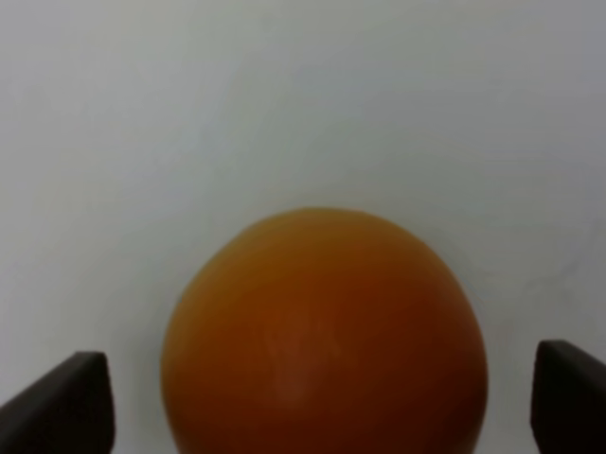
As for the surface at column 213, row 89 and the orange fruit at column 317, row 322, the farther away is the surface at column 213, row 89.
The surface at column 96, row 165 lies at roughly 13.2 cm from the camera.
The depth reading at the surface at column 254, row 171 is 13.4 cm.
